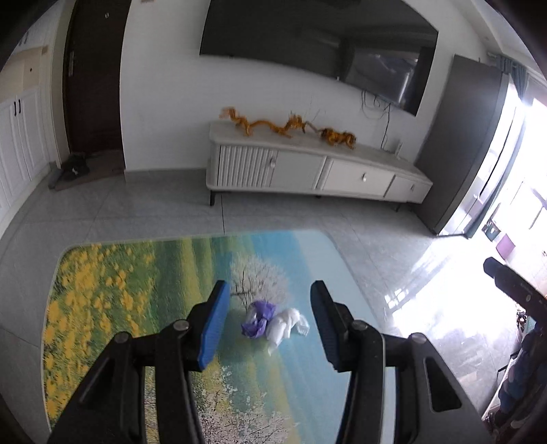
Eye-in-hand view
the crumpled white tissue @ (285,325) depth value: 10.3 inches.
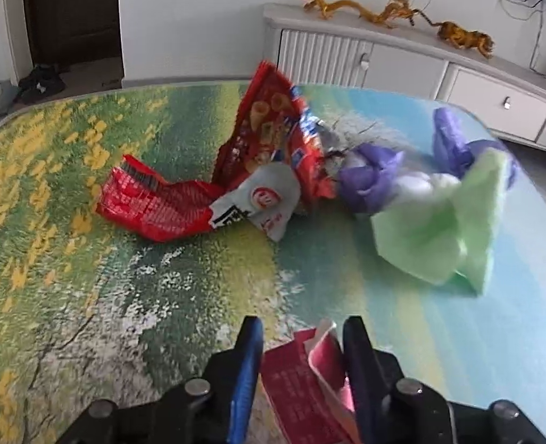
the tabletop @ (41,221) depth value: 7.1 inches.
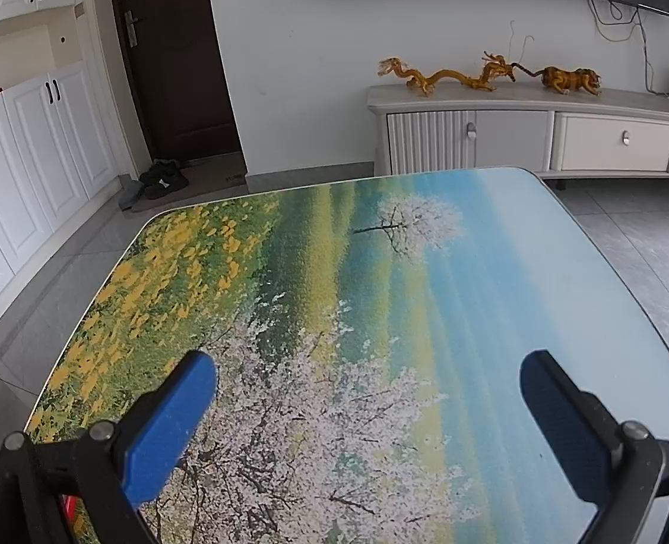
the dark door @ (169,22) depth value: 65.5 inches.
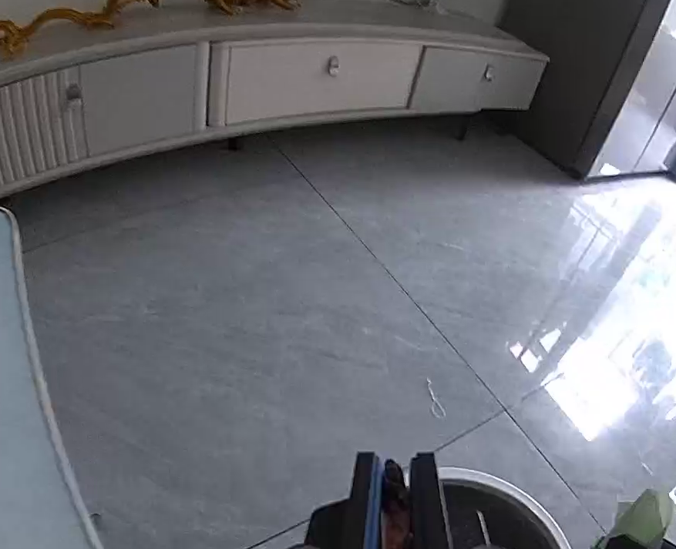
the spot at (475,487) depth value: 16.2 inches.
